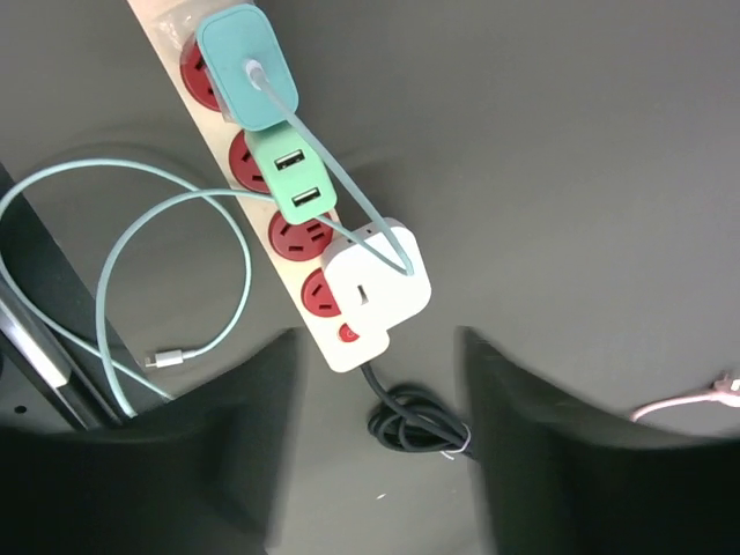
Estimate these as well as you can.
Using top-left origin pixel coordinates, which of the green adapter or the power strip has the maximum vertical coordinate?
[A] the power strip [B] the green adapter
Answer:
[A] the power strip
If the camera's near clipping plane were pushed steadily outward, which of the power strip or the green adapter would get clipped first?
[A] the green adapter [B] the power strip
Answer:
[A] the green adapter
